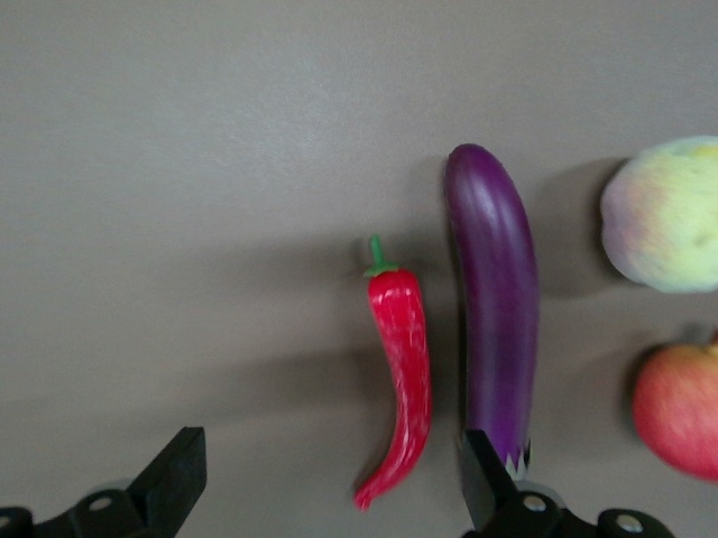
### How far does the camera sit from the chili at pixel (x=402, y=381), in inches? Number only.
9.8

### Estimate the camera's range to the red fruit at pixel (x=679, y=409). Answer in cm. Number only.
24.0

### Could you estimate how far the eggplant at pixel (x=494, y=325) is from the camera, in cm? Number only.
23.4

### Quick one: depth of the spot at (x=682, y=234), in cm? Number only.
20.1

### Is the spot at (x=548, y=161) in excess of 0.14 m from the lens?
Yep

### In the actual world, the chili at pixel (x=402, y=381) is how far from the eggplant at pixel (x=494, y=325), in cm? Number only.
6.1

